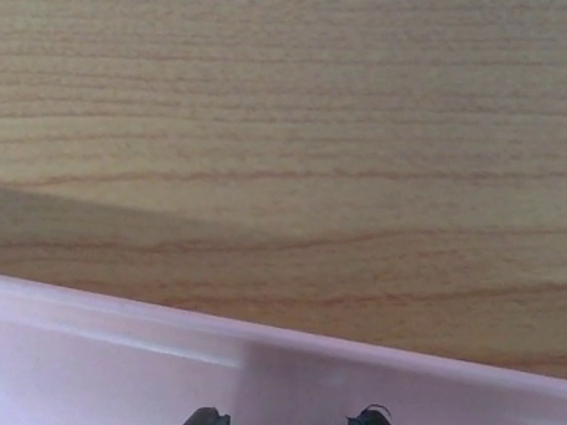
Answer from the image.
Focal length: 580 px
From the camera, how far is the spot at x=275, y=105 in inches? 4.3in or so.
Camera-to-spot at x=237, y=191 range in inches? The spot at x=237, y=191 sits about 4.3in away.
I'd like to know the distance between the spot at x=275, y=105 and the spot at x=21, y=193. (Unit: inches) It's about 2.1in.
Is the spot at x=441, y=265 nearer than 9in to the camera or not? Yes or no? Yes
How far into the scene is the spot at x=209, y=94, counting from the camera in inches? 4.4in.
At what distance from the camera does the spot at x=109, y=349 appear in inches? Roughly 4.2in from the viewpoint.
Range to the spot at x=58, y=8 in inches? About 4.6in from the camera.
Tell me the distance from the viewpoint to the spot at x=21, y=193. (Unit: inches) About 4.5in from the camera.
